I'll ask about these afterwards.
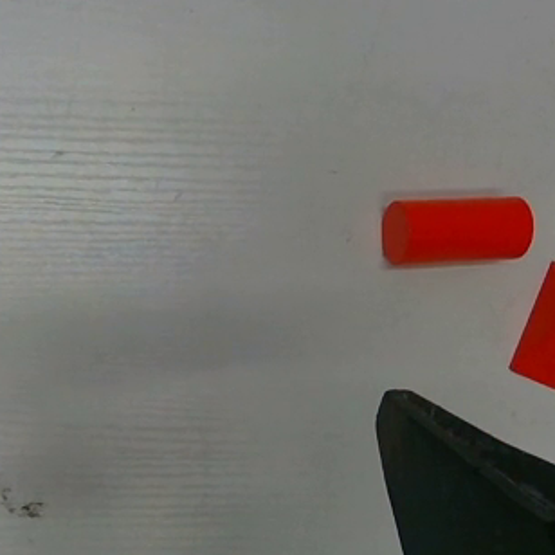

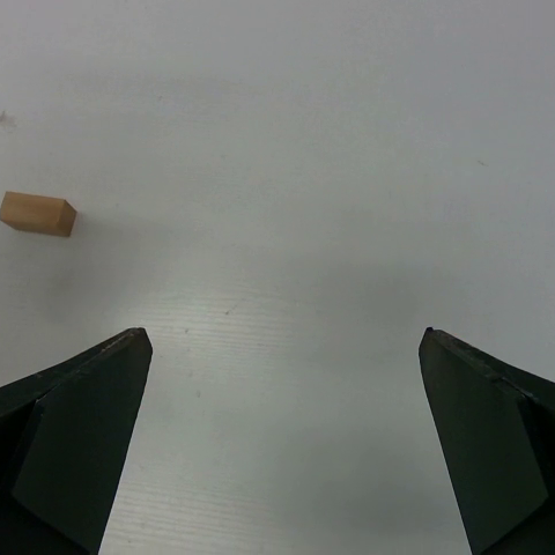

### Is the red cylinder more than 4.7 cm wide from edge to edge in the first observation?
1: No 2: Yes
1

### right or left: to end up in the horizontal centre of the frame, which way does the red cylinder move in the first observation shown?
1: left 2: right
1

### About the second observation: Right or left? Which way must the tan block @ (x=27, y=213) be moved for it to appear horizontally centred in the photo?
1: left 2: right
2

